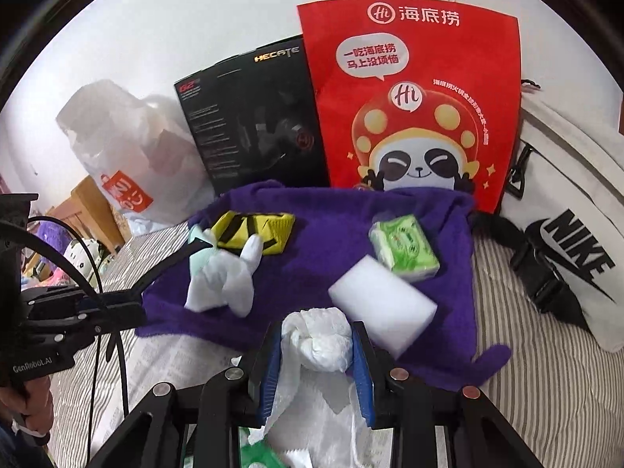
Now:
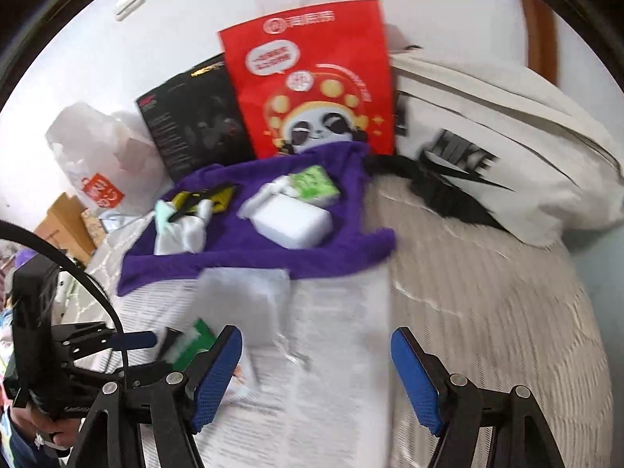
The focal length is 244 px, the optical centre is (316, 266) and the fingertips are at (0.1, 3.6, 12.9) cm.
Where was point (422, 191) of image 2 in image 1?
[524, 273]
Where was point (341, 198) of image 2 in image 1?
[439, 271]
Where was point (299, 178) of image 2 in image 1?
[391, 232]
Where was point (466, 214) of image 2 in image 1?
[563, 312]
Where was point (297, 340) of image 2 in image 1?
[376, 467]
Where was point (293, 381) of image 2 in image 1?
out of view
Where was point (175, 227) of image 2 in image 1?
[213, 272]
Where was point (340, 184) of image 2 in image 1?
[437, 248]
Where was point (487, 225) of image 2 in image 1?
[577, 327]
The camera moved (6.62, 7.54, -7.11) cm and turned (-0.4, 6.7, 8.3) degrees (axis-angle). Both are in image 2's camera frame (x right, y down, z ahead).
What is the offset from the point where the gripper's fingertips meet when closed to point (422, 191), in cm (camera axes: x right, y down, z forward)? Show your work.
Same point in image 1: (524, 273)
Lens distortion: too large to triangulate
Depth ~ 28.9 cm
Right of the camera ~ 14.0 cm
Down from the camera ~ -9.8 cm
From the fingertips = (right, down, depth) - fingertips = (14.0, -9.8, 28.9) - (0.1, 3.6, 12.9) = (13.9, -13.4, 16.0) cm
Between the fingers? no
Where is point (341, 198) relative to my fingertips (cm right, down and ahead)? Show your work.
Same point in image 1: (439, 271)
Lens distortion: too large to triangulate
Depth ~ 31.1 cm
Right of the camera ~ 3.3 cm
Down from the camera ~ -8.9 cm
From the fingertips = (right, down, depth) - fingertips = (3.3, -8.9, 31.1) - (0.1, 3.6, 12.9) = (3.2, -12.5, 18.2) cm
Between the fingers? no
